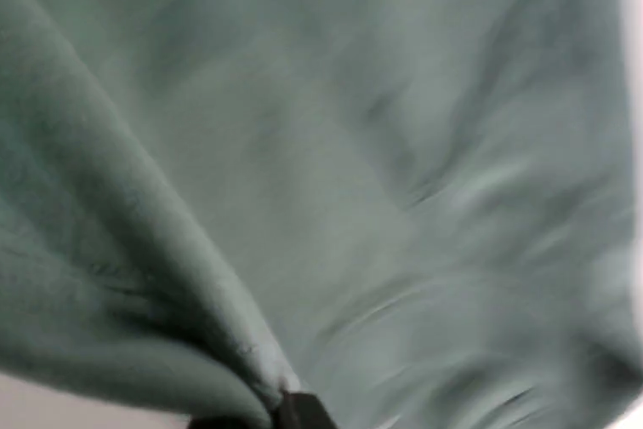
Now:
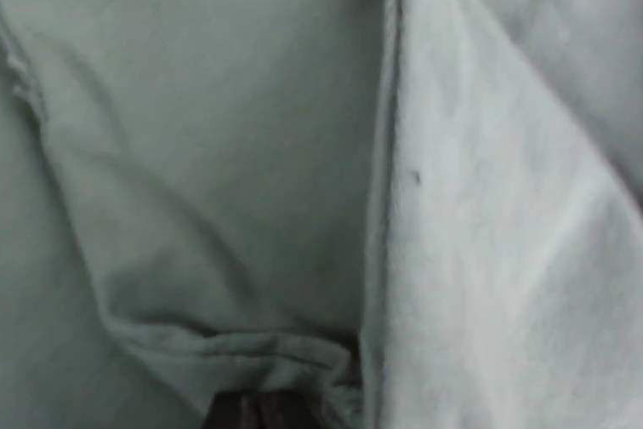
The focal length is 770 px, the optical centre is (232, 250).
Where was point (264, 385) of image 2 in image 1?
moved
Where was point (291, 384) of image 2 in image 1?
moved
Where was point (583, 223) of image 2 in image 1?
out of view
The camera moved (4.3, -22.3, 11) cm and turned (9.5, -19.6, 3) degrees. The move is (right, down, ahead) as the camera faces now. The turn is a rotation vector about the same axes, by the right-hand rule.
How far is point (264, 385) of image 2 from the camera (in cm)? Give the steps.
Match in image 1: it moved, so can't triangulate
Depth ≈ 11.4 cm
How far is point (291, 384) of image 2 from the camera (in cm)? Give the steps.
Match in image 1: it moved, so can't triangulate
Depth ≈ 11.4 cm
